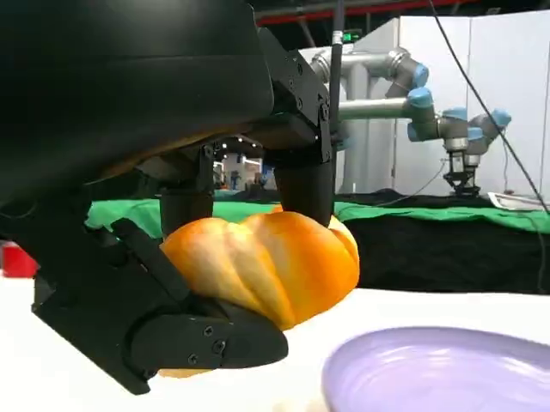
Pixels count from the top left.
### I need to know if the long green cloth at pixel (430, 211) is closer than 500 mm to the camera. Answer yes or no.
No.

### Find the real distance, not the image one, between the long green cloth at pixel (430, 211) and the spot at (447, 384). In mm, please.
Roughly 607 mm.

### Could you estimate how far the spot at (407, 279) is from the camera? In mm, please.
Roughly 742 mm.

